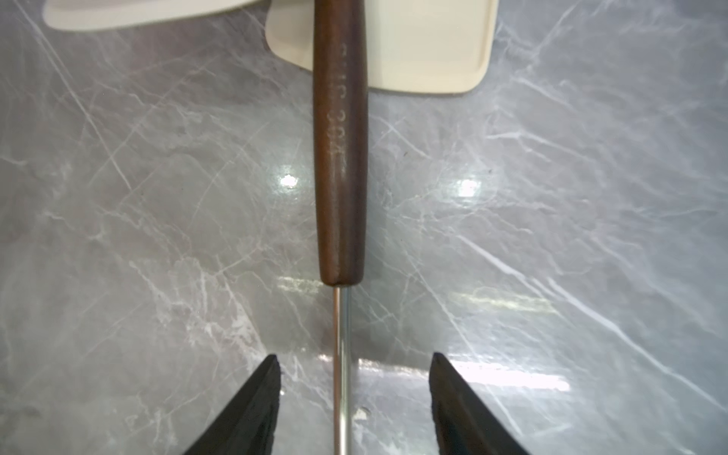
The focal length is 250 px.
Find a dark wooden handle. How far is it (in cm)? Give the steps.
Position in the image: (339, 35)
Endpoints: (314, 142), (367, 142)
Size in pixels = 367 - 314 = 53 px
True size: about 2.0 cm
Depth = focal length * true size / size in pixels = 250 * 2.0 / 53 = 9.4 cm
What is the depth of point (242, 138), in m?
0.12
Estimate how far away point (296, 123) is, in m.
0.12
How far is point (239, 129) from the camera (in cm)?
12.3
